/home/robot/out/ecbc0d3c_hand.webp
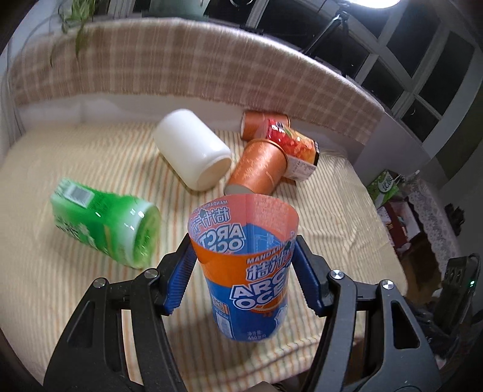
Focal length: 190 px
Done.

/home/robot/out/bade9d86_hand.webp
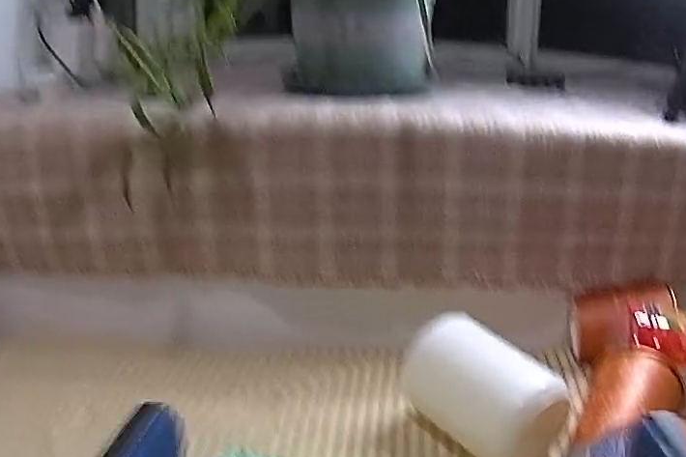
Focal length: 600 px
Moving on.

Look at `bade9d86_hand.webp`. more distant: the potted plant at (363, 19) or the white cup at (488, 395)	the potted plant
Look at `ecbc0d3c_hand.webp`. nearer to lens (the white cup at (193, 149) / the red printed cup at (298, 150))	the white cup
